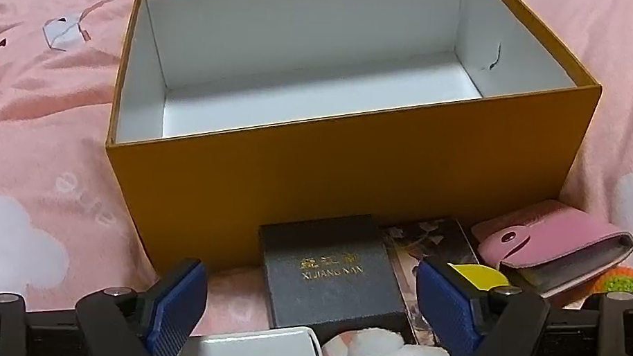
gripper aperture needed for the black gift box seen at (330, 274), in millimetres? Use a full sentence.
Side to side, the width of the black gift box seen at (330, 274) is about 71 millimetres.
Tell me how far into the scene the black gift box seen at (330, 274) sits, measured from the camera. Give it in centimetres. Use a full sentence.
Relative to the camera, the black gift box seen at (330, 274) sits at a depth of 28.0 centimetres.
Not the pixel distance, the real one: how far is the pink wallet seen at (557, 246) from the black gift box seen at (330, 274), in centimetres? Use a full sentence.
The straight-line distance between the pink wallet seen at (557, 246) and the black gift box seen at (330, 274) is 14.4 centimetres.
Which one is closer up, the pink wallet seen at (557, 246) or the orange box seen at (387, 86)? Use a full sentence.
Of the pink wallet seen at (557, 246) and the orange box seen at (387, 86), the lower depth value goes to the pink wallet.
